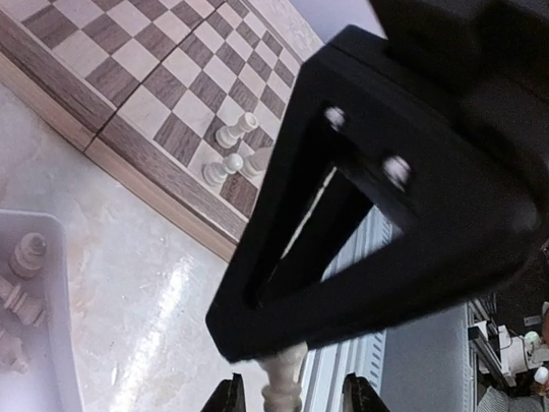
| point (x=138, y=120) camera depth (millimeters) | 211 |
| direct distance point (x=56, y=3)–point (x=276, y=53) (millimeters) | 249 |
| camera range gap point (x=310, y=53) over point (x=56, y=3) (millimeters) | 347 |
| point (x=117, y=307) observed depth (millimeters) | 186 |
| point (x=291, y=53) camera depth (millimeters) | 413 |
